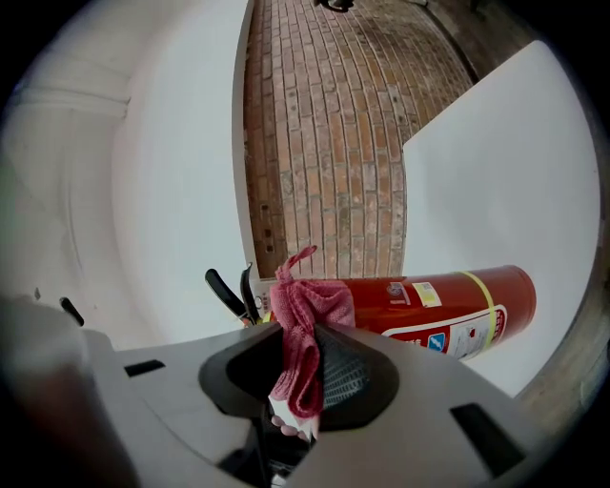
Determine whether the cloth at (x=302, y=319) or pixel (x=393, y=214) is closer to the camera.
The cloth at (x=302, y=319)
How far from the camera would you say pixel (x=270, y=177) is? (in mm)
About 597 mm
At what distance from the camera does pixel (x=254, y=190) appear? (in mm)
About 626 mm
From the camera's viewpoint, is pixel (x=220, y=247) closer in than pixel (x=294, y=385)? Write 1 for yes and 0 for no.
0
